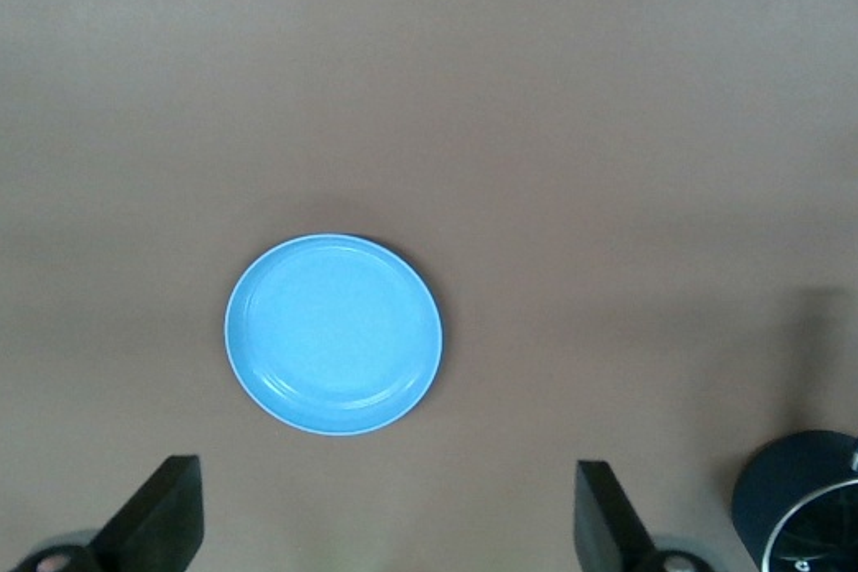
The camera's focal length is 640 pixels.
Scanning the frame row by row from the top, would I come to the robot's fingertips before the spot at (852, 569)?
yes
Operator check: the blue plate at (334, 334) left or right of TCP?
left
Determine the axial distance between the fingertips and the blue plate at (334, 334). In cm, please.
43.0 centimetres
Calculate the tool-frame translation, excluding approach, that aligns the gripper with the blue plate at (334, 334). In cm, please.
left: 8.1 centimetres, down: 7.5 centimetres
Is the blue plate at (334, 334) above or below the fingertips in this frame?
above
